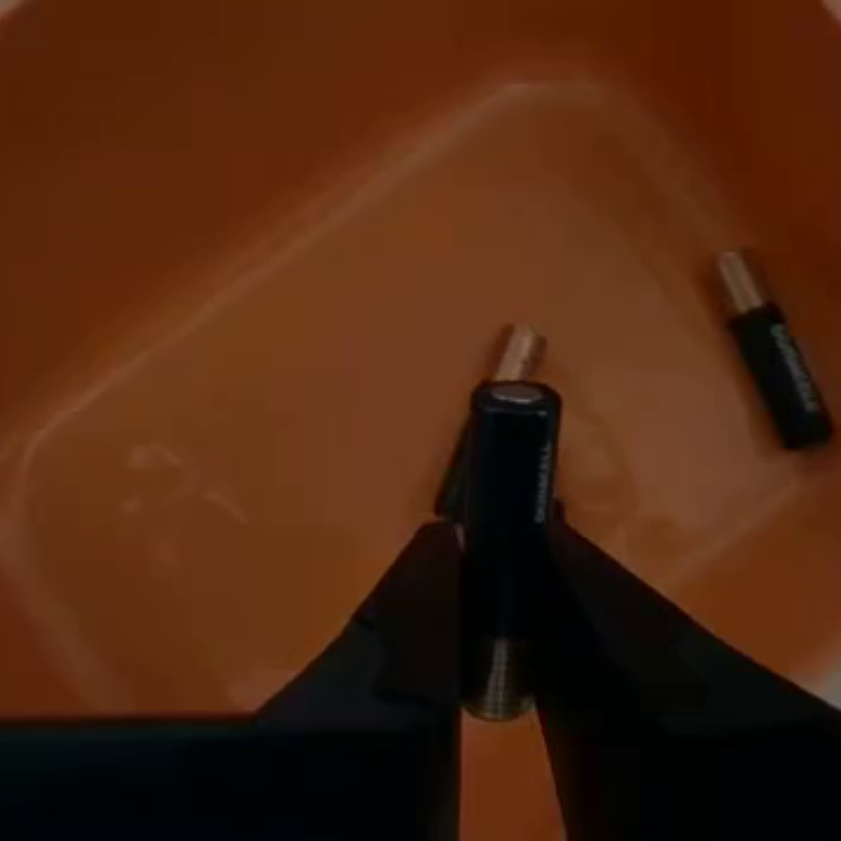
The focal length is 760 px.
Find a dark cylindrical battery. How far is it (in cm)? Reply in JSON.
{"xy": [517, 407], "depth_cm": 8.5}
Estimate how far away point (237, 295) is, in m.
0.172
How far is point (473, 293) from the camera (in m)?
0.169
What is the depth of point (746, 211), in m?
0.162
